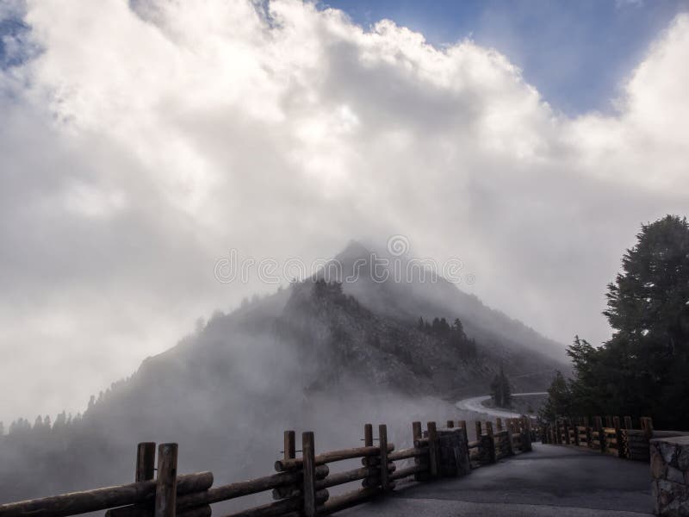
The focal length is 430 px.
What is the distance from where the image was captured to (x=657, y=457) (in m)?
7.54

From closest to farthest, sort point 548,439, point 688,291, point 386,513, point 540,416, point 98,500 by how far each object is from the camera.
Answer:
point 98,500
point 386,513
point 688,291
point 548,439
point 540,416

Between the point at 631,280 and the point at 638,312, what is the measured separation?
9.28 feet

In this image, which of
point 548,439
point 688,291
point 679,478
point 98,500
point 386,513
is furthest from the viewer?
point 548,439

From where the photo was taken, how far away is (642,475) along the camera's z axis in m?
13.2

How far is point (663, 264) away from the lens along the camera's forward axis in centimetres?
2833

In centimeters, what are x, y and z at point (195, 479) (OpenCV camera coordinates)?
(-230, 340, 664)

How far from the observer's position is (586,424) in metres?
24.9

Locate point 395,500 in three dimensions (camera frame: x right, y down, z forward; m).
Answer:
(1.26, 5.93, 10.59)

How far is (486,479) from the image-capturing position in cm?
1323

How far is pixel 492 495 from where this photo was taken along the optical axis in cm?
1038

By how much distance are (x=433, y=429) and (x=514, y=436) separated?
1436 centimetres

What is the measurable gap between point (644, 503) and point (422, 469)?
21.8 feet

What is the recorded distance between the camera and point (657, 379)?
87.9ft

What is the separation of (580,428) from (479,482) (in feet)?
58.2

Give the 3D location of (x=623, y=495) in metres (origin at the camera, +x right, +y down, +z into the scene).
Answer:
(6.31, 5.36, 9.74)

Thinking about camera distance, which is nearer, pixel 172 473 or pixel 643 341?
pixel 172 473

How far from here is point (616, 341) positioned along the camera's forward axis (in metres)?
28.5

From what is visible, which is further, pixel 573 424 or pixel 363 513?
pixel 573 424

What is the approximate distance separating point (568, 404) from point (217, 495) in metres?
42.0

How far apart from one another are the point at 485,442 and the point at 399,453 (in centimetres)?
992

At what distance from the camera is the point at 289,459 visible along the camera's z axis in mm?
8898
